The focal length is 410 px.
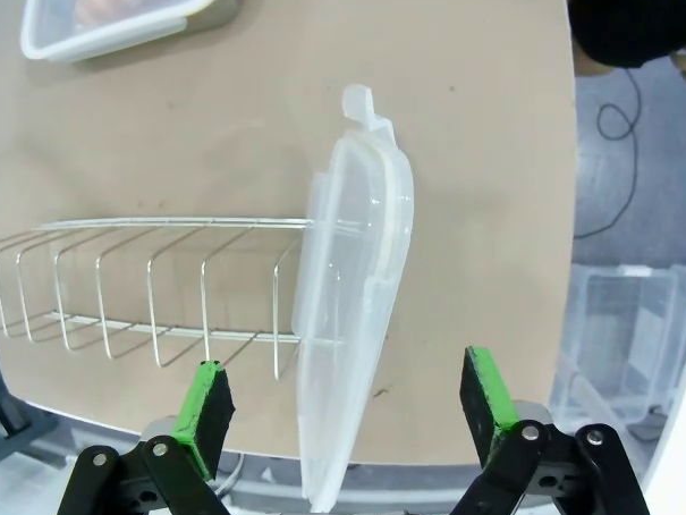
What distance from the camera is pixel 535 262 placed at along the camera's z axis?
0.284 metres

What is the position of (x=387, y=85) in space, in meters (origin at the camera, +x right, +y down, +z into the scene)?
(0.031, -0.120, 0.270)

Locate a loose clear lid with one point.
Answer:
[349,317]

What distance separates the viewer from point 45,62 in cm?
29.1

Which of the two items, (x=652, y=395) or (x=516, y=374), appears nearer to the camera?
(x=516, y=374)

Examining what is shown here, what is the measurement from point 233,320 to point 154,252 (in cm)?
8.6

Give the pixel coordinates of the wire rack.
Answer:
(146, 294)

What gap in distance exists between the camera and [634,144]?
102.5cm

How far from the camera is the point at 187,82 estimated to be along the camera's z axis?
11.18 inches

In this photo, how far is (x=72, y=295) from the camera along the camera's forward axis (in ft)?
1.098

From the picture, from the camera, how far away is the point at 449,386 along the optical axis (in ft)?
1.018

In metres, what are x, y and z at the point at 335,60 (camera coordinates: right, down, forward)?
(-0.005, -0.139, 0.271)

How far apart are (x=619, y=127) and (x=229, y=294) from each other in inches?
49.09

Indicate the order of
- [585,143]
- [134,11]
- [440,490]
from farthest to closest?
[440,490] > [585,143] > [134,11]

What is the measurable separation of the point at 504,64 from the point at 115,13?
1.003 feet

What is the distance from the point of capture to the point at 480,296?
293 millimetres

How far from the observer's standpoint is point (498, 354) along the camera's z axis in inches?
11.86

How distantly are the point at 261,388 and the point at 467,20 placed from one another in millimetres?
327

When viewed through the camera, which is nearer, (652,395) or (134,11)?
(134,11)
